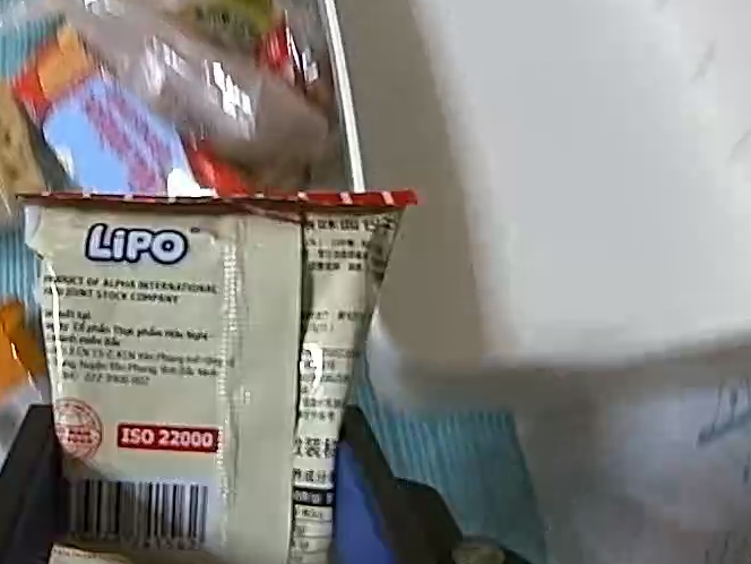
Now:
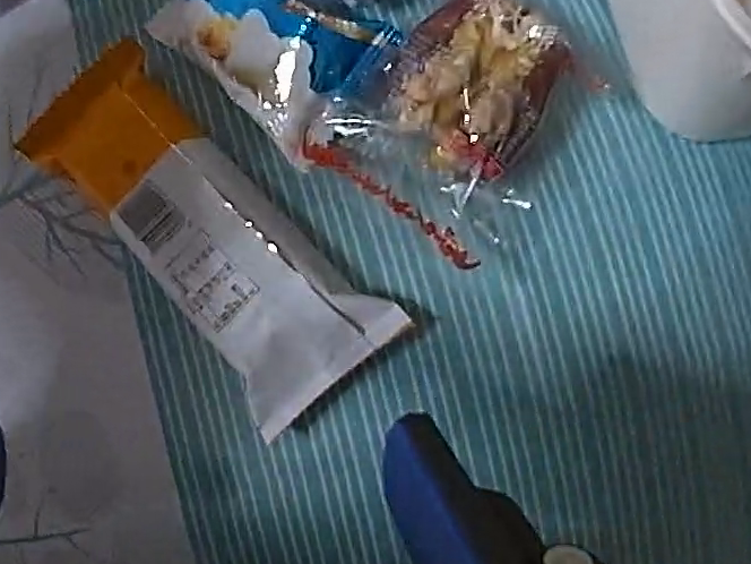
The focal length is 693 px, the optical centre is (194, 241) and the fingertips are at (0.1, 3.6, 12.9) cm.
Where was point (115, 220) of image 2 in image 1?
out of view
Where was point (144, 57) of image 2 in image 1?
[24, 311]
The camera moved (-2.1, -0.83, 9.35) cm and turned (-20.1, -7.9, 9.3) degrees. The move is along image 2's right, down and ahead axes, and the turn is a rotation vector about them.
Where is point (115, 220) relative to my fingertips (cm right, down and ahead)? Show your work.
Same point in image 1: out of view, so can't triangulate
Depth ≈ 21.4 cm
Right of the camera = (x - centre x) × depth / focal length = (115 - 194) × 21.4 / 693 = -2.4 cm
Down from the camera = (y - centre y) × depth / focal length = (220 - 241) × 21.4 / 693 = -0.6 cm
Offset = (right, down, depth) - fingertips = (-2.4, -0.6, 21.4) - (0.1, 3.6, 12.9) = (-2.5, -4.2, 8.5) cm
Would closing now pinch that exact spot? no
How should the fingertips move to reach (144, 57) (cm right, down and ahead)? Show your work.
Same point in image 1: (24, 311)
Lens distortion: too large to triangulate
Depth ≈ 22.8 cm
Right of the camera ≈ -1.7 cm
Down from the camera ≈ -6.2 cm
Offset = (right, down, depth) - fingertips = (-1.7, -6.2, 22.8) - (0.1, 3.6, 12.9) = (-1.8, -9.8, 9.9) cm
Would closing now pinch that exact spot? no
